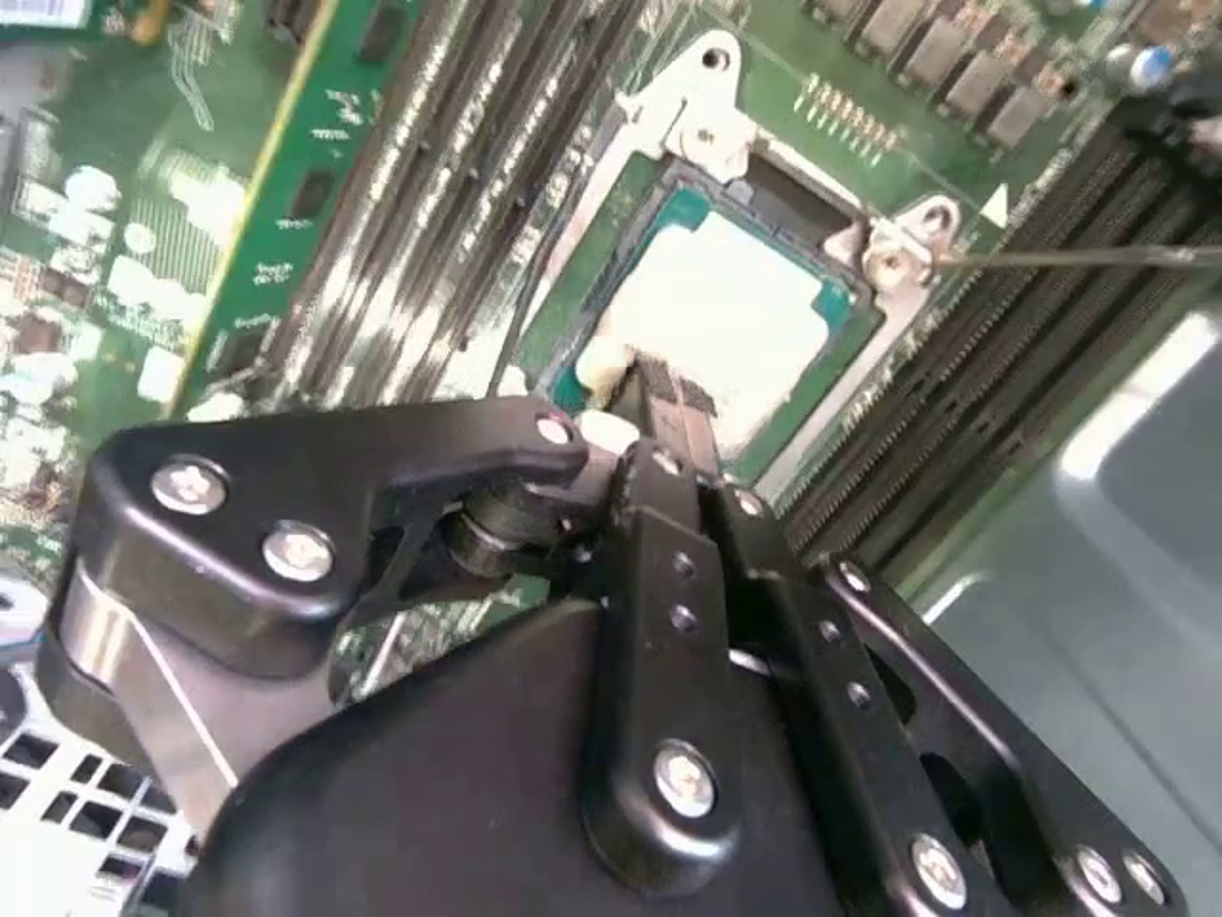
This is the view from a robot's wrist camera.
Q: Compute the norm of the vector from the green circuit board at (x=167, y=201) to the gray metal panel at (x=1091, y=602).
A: Around 0.21 m.
